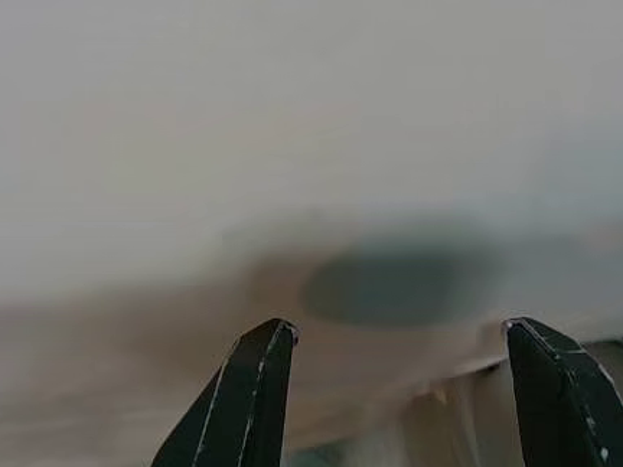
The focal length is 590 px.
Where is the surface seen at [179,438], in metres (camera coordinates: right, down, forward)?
(-0.017, 0.026, 0.075)

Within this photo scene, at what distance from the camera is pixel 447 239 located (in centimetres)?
10.7

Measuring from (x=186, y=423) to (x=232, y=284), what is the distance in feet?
0.131

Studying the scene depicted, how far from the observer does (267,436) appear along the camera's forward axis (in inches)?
3.19

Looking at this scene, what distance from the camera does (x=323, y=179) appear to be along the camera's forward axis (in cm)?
9.5

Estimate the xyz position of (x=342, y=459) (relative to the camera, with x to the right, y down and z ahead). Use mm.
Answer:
(25, 182, 464)

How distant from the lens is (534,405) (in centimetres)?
9.2

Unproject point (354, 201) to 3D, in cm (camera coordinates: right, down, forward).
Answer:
(0.7, -0.6, 9.8)

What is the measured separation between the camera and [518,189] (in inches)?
3.84

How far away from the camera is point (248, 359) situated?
88mm

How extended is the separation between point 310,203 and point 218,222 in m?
0.016

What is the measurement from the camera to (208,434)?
75 millimetres

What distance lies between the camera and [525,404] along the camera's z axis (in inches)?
3.81

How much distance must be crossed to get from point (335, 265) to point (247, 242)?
18mm

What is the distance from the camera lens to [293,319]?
12.8 centimetres
